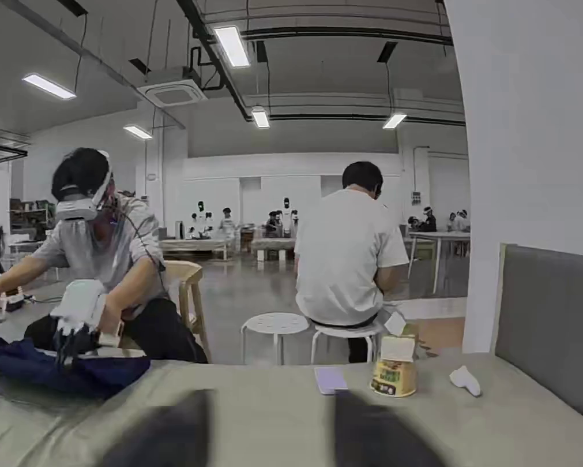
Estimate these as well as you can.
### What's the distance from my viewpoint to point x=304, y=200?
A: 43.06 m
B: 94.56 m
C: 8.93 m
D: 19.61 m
C

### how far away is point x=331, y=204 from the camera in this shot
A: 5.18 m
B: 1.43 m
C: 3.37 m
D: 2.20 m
B

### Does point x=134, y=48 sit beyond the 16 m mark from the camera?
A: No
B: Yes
A

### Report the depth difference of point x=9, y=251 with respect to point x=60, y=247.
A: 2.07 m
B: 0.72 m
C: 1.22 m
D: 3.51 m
A

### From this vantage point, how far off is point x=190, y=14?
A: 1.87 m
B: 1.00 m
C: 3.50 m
C

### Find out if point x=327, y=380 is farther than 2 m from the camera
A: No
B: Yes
A

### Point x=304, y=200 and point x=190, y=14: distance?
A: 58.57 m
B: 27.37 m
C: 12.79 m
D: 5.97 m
D

